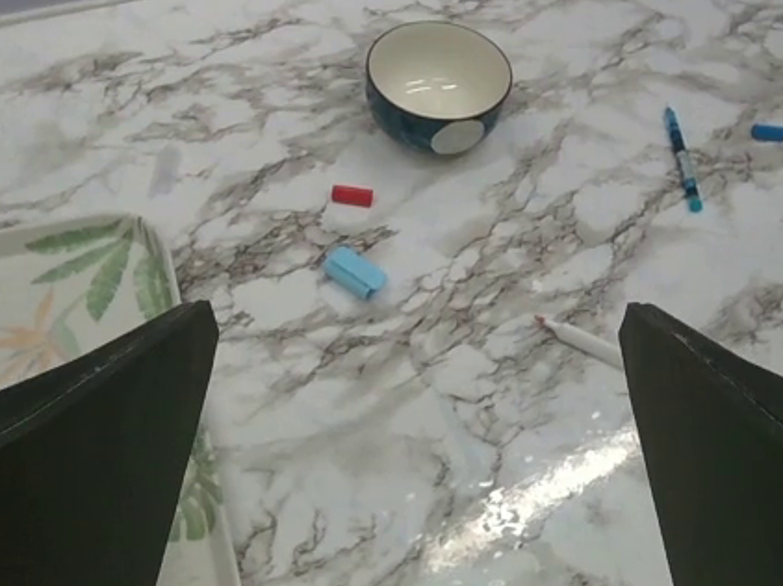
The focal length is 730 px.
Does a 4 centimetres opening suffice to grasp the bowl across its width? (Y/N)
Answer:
N
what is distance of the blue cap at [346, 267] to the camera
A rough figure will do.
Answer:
49 centimetres
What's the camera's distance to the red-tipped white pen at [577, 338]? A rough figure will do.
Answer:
49 centimetres
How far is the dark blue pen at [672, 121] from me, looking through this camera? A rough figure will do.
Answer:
65 centimetres
